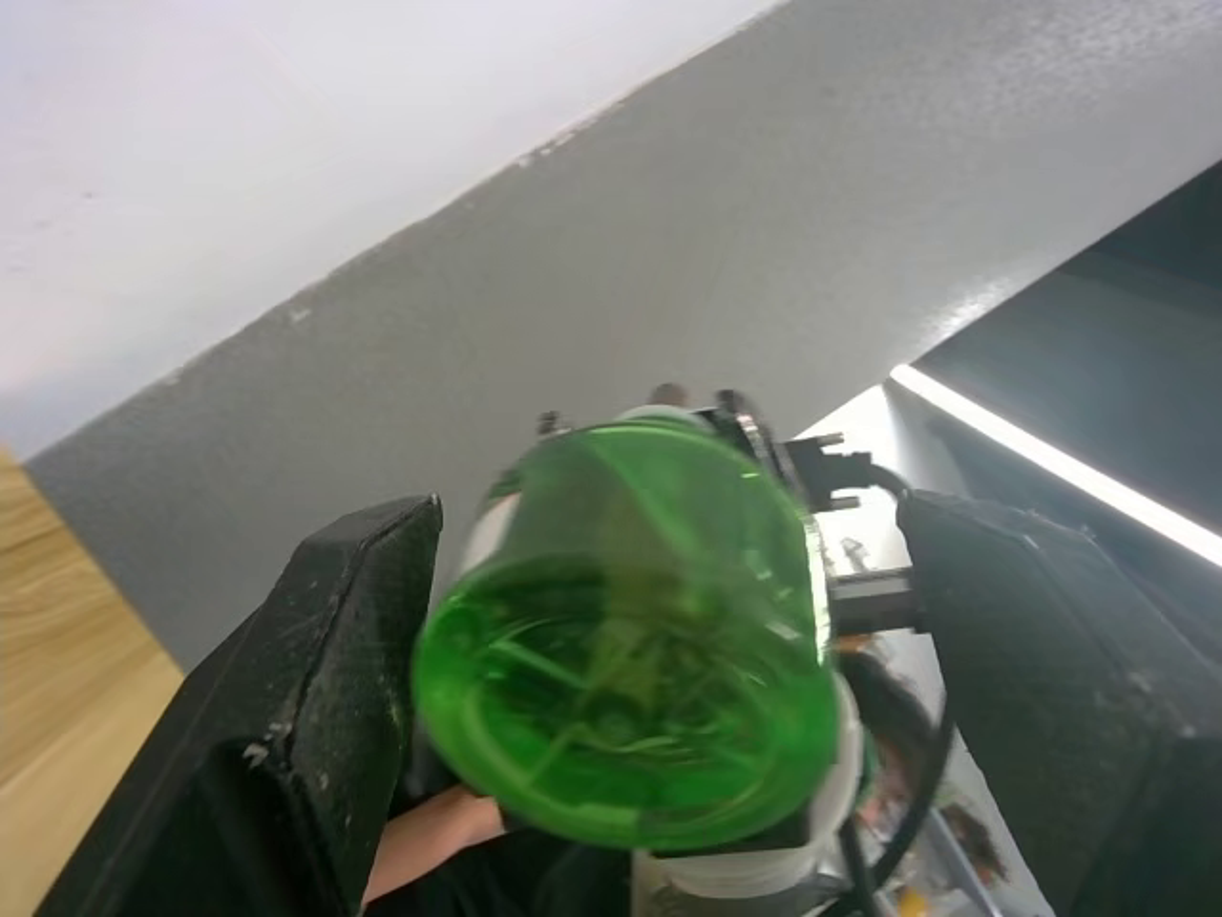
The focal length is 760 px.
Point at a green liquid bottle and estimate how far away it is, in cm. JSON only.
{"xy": [631, 631], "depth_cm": 7.2}
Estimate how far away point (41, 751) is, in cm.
38.0
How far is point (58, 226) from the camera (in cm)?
46.7
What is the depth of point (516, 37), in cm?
55.6
